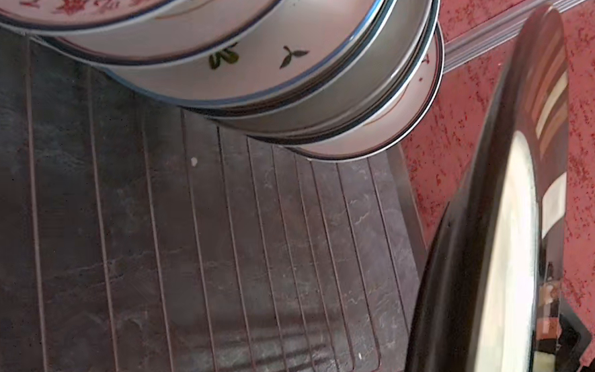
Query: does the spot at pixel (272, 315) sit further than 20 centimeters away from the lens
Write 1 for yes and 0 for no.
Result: 1
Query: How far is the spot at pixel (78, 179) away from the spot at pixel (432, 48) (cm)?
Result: 28 centimeters
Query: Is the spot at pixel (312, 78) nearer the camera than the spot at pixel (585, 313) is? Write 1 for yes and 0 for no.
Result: 1
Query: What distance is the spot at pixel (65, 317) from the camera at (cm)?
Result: 26 centimeters
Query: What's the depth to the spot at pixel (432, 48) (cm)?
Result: 39 centimeters
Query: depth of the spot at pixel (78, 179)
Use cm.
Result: 30 centimeters
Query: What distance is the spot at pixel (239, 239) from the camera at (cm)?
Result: 38 centimeters
